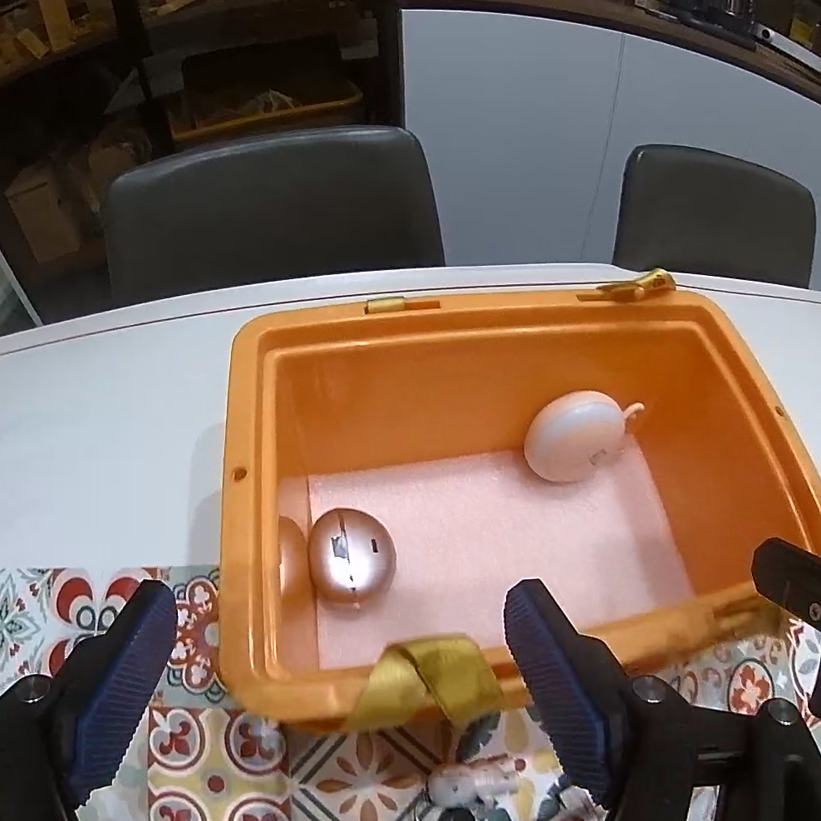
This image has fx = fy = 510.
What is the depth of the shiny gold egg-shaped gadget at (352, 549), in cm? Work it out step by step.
True span ≈ 5.9 cm
Opposite edges: (352, 508), (352, 606)
Span in pixels = 606 − 508 = 98 px
Depth = focal length × true span / span in pixels = 510 × 5.9 / 98 = 30.7 cm
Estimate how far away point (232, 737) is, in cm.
27.5
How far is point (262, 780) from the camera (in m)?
0.258
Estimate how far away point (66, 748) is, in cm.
6.4
